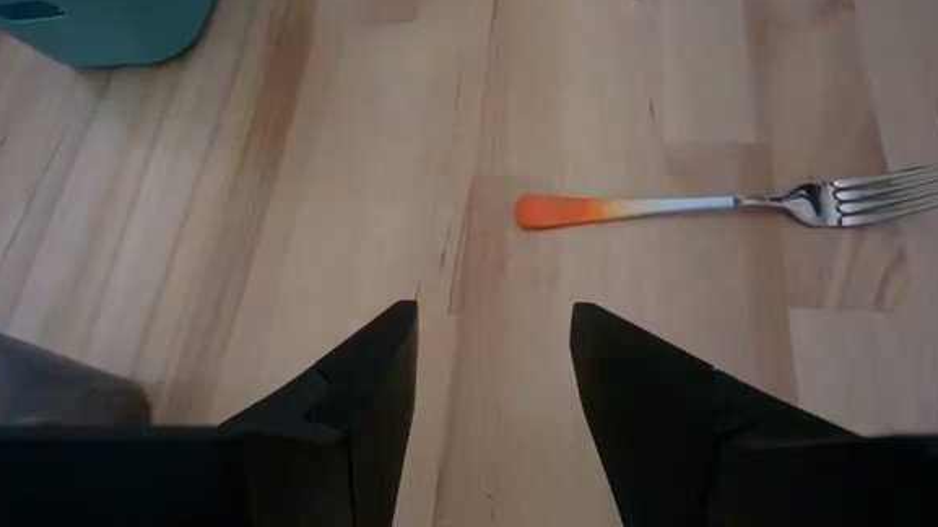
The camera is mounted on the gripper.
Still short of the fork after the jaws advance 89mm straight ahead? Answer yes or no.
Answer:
yes
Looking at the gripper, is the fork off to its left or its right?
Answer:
right
